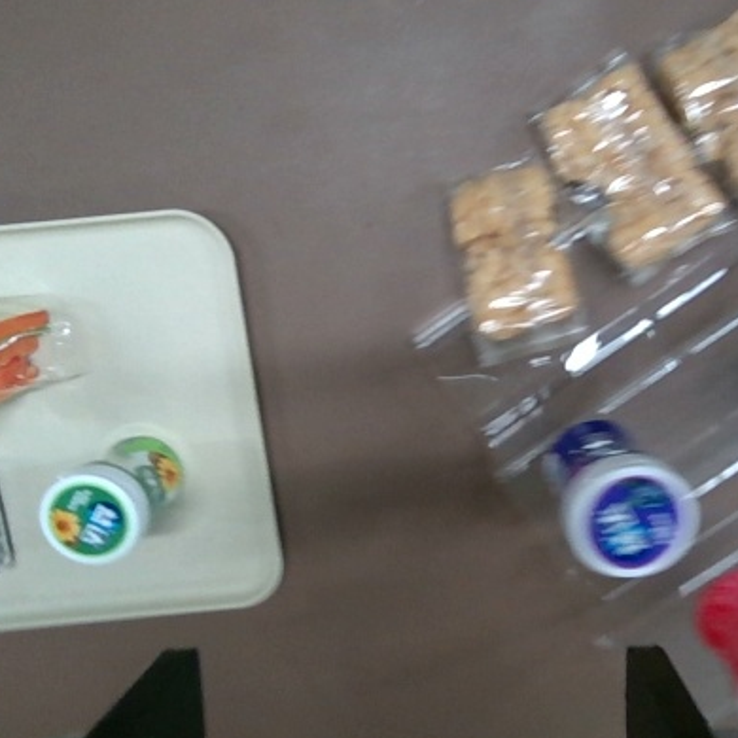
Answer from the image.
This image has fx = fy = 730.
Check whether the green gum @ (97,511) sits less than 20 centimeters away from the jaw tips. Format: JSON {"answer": false}
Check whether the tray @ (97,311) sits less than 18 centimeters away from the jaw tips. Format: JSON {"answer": false}
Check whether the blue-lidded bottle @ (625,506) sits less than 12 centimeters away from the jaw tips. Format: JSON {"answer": false}
